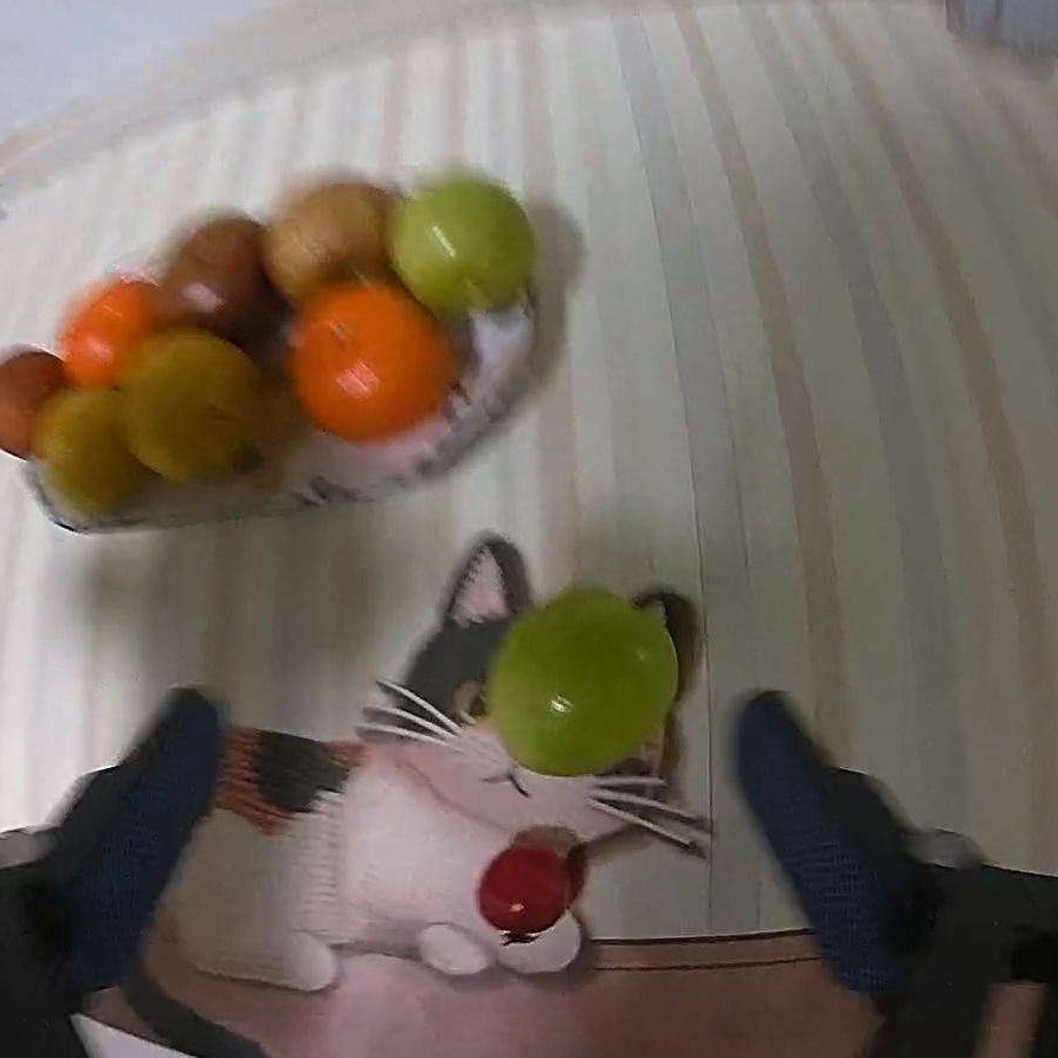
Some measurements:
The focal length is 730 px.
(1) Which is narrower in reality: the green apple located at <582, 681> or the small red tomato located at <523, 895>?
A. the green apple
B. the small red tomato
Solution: B. the small red tomato
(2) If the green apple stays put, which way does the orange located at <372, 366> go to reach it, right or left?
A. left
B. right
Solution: B. right
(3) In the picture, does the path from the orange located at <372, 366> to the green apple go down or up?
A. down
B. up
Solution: A. down
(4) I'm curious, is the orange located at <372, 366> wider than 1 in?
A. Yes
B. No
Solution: A. Yes
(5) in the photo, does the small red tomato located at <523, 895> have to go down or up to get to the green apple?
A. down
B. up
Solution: B. up
